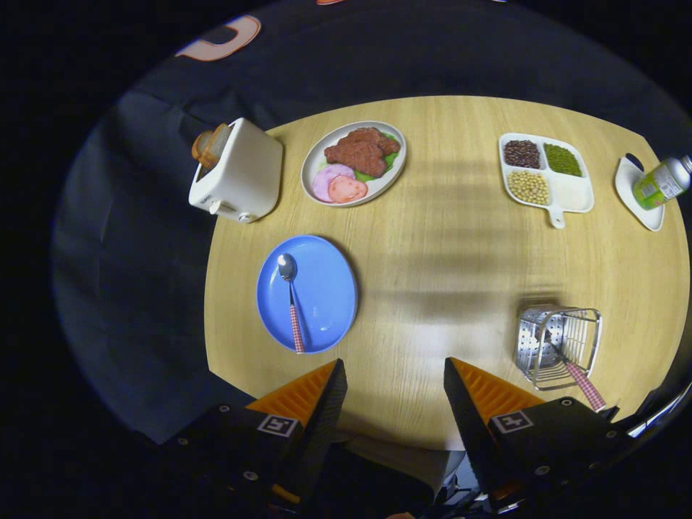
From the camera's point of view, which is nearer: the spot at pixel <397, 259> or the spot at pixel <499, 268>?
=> spot at pixel <499, 268>
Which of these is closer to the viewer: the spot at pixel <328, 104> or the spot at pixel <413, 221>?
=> spot at pixel <413, 221>
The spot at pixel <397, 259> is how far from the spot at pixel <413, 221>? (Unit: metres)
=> 0.068
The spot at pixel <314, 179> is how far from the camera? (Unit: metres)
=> 0.417
